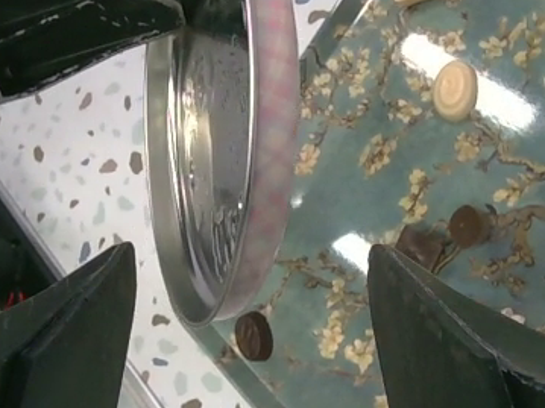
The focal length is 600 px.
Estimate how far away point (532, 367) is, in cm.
7.3
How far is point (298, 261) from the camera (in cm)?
42.6
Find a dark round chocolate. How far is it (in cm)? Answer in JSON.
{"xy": [254, 337], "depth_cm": 42.5}
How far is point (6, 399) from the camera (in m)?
0.073
